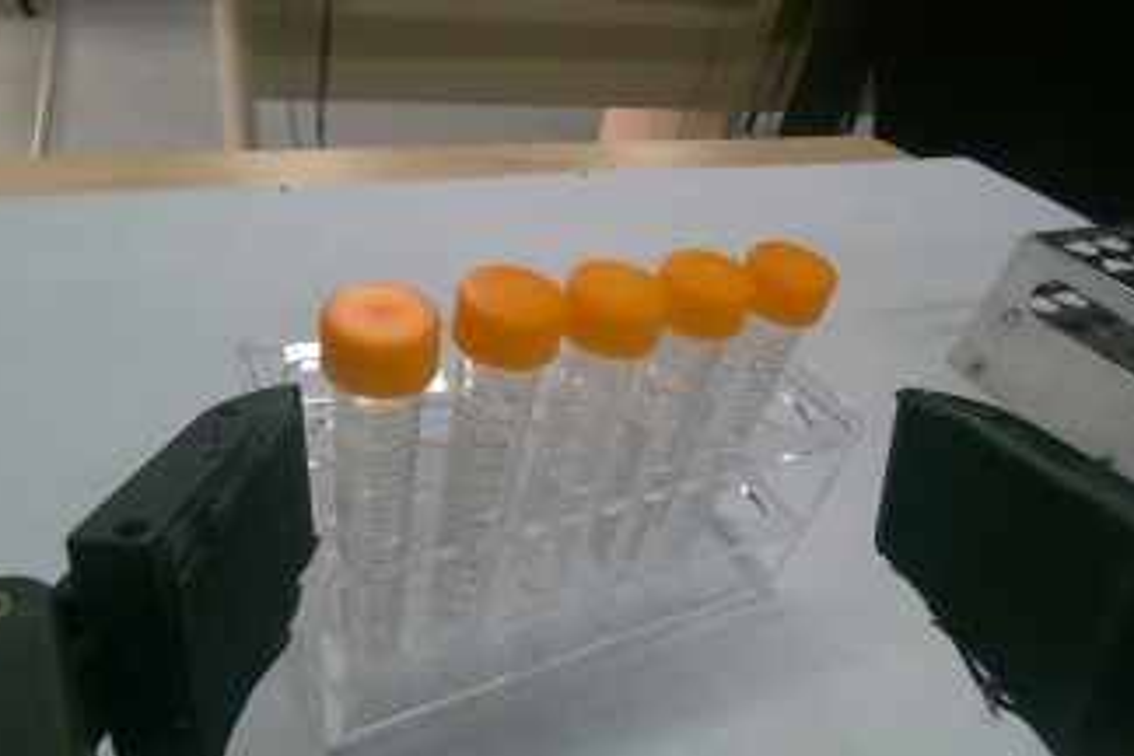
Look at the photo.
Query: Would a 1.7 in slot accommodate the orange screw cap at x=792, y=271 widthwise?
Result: yes
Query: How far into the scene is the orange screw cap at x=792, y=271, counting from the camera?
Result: 6.7 in
